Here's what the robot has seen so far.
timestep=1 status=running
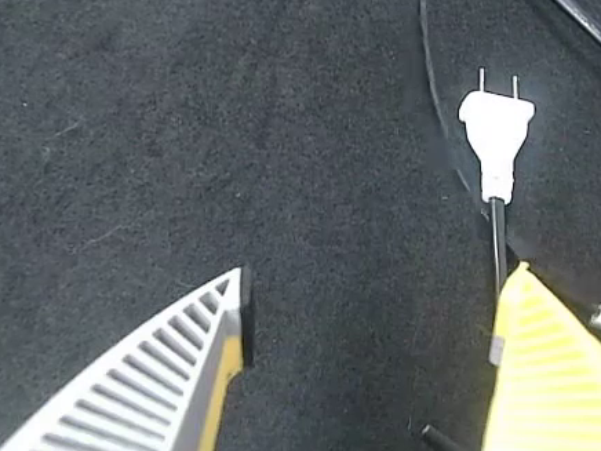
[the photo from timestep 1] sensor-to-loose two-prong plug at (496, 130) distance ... 21 centimetres
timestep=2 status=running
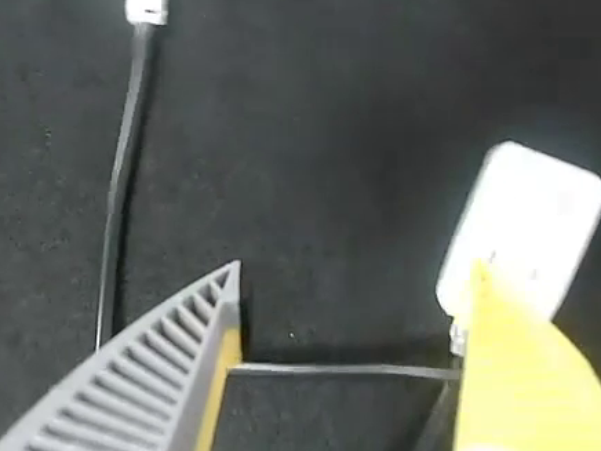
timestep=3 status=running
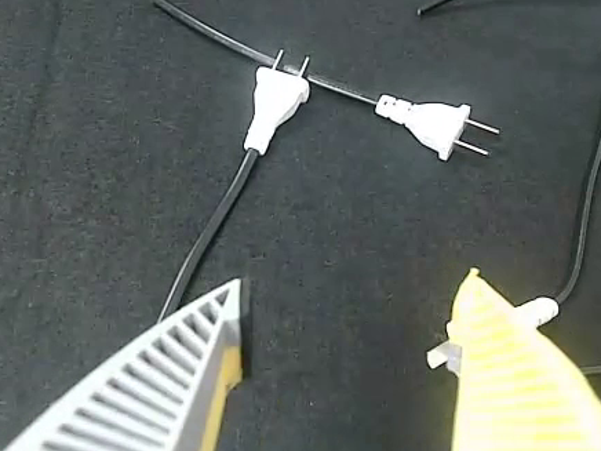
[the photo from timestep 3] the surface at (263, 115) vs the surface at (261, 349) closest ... the surface at (261, 349)
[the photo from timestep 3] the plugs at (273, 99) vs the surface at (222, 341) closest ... the surface at (222, 341)
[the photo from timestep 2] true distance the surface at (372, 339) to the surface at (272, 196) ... 5 centimetres
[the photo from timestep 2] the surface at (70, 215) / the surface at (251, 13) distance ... 8 centimetres
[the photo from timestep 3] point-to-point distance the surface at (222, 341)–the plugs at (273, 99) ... 18 centimetres
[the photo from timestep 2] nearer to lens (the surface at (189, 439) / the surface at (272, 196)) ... the surface at (189, 439)
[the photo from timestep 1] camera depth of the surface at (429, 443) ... 19 centimetres
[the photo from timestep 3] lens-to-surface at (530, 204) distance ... 26 centimetres
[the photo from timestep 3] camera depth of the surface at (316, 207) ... 25 centimetres
